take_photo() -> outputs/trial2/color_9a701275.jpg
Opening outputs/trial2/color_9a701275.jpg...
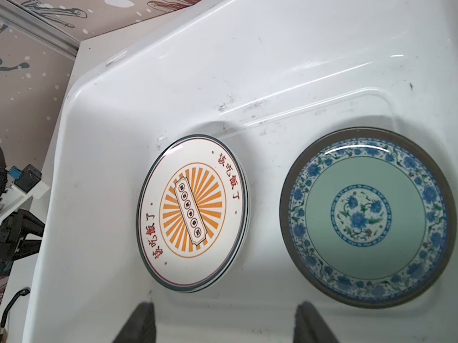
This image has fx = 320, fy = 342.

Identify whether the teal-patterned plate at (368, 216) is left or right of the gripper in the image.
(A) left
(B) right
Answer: B
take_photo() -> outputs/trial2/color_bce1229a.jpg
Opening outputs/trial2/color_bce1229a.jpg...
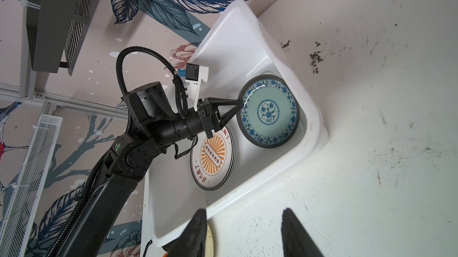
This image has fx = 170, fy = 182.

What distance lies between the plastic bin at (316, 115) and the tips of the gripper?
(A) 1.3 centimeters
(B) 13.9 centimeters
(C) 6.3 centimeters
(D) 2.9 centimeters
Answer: B
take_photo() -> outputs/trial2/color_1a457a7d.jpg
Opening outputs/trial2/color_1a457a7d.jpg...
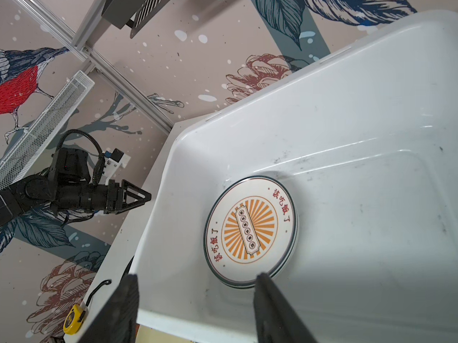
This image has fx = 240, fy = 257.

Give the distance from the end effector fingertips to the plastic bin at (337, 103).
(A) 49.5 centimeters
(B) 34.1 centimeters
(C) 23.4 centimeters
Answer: B
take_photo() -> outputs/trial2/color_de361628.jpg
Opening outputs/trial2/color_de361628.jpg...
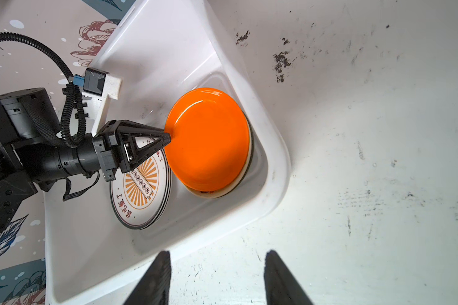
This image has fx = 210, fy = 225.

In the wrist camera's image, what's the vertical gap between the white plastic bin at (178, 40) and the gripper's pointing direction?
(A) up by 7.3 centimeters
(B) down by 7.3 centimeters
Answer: A
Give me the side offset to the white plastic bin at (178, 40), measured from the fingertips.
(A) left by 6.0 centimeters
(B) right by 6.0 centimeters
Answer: A
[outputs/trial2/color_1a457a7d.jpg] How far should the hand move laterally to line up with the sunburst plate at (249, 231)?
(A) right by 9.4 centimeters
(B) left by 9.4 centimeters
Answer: A
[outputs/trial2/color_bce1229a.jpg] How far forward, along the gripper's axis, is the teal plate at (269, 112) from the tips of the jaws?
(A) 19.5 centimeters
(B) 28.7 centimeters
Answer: B
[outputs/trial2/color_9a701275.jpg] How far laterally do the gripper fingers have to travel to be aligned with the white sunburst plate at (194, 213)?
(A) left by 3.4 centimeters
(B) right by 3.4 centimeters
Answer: A
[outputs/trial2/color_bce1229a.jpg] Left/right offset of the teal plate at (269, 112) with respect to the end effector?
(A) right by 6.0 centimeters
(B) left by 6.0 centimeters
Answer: A
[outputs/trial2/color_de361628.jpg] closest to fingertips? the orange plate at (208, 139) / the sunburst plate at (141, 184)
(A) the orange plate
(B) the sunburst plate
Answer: A
